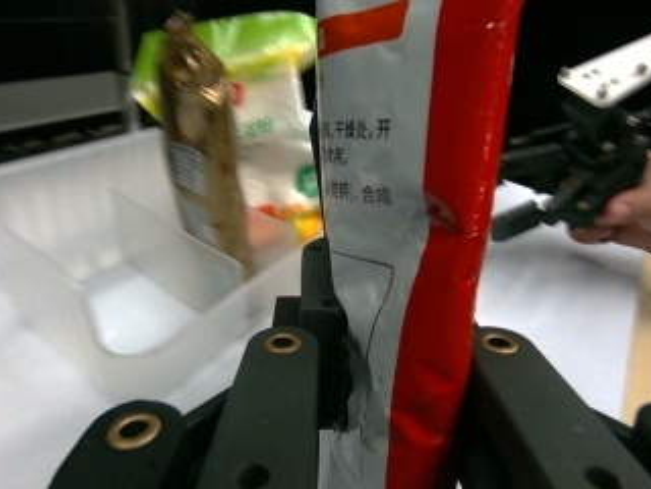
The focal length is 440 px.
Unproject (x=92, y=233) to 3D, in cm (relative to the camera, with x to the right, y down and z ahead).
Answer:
(-16.6, -0.8, 31.4)

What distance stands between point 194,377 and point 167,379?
0.077 feet

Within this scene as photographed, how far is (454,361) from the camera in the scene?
6.7 centimetres

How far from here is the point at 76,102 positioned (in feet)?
5.480

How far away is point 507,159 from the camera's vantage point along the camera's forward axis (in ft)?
1.284

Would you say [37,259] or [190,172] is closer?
[37,259]

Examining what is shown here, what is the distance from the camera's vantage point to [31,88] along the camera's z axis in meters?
1.526

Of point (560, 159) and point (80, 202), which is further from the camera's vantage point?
point (560, 159)

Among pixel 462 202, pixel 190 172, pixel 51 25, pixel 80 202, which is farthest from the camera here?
pixel 51 25

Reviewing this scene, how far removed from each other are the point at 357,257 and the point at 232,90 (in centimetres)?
26.2

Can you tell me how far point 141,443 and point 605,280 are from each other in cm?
46.4

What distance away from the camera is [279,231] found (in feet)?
0.993

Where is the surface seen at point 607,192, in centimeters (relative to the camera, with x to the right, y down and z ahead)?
(21.0, -3.9, 32.7)

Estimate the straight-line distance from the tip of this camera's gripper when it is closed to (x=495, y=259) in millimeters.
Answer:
340

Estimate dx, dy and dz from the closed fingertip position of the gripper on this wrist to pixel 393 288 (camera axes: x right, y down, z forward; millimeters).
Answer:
(1, -1, -46)

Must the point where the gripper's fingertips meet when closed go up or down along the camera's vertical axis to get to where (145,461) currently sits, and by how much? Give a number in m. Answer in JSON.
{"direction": "down", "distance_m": 0.019}

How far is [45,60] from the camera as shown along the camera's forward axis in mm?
1553

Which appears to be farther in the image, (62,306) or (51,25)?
(51,25)

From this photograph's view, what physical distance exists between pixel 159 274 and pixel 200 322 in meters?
0.095

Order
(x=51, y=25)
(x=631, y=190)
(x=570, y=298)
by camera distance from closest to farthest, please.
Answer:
(x=631, y=190), (x=570, y=298), (x=51, y=25)

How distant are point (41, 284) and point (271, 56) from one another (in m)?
0.193

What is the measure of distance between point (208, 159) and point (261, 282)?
81mm

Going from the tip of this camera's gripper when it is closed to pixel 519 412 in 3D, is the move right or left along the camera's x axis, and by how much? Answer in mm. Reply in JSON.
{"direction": "right", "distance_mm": 17}

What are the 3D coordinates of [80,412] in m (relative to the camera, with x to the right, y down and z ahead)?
(-0.131, 0.090, 0.235)

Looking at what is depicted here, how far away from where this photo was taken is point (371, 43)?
0.059 metres

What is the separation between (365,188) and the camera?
67mm

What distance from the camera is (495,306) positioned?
1.189ft
